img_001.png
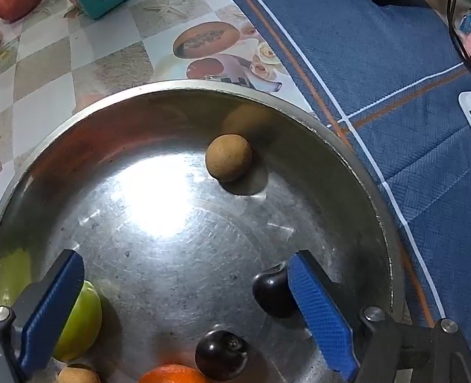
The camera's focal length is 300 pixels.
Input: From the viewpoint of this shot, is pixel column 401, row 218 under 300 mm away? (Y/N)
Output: Y
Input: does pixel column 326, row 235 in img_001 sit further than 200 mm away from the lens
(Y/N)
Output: N
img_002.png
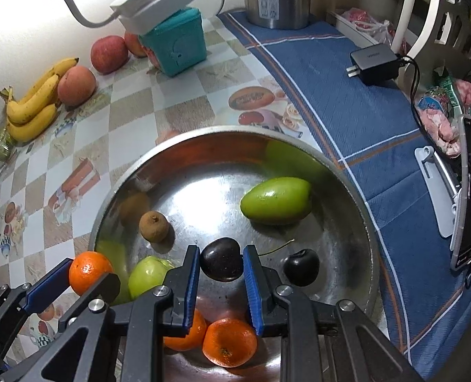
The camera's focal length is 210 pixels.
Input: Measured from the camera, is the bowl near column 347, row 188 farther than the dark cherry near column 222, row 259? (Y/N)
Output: Y
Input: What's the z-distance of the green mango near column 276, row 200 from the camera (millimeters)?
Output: 148 mm
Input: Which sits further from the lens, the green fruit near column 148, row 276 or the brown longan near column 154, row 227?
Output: the brown longan
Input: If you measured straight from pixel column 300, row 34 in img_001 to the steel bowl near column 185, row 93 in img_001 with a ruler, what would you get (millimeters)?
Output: 119 mm
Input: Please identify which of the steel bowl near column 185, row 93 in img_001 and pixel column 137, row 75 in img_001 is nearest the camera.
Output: the steel bowl near column 185, row 93 in img_001
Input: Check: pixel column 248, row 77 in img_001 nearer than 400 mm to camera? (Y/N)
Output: Y
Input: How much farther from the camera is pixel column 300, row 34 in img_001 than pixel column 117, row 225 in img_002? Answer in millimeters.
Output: 43 mm
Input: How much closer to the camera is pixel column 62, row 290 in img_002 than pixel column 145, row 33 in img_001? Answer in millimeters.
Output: 119 mm
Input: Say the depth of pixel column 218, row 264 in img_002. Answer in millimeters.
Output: 116 mm
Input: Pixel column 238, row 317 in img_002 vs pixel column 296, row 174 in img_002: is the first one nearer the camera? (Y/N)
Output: Y
